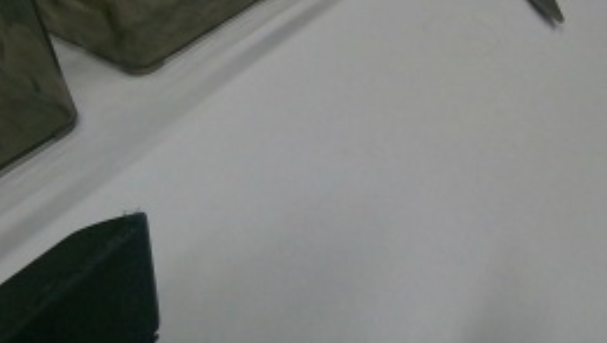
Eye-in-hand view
Query: Which has the larger distance to the camera, the surface at 503,71 or the surface at 395,325?
Result: surface at 503,71
Query: Which has the larger distance to the camera, the surface at 73,246 or the surface at 491,122?
Result: surface at 491,122
Query: Quick check: how far is the surface at 288,271 from the surface at 491,122? [inches] Number only.
Result: 4.4
Query: Find the distance between the surface at 290,290 and the camera. [inches] Number only.
Result: 6.1
Query: In three-dimensional space, how far apart are the surface at 395,325 and the surface at 503,71? [inches] Number only.
Result: 5.8
Query: Estimate how far from the lens the surface at 283,330 is. [inches] Number only.
Result: 5.7
Query: Give me the depth of the surface at 288,271. [inches] Number only.
Result: 6.3
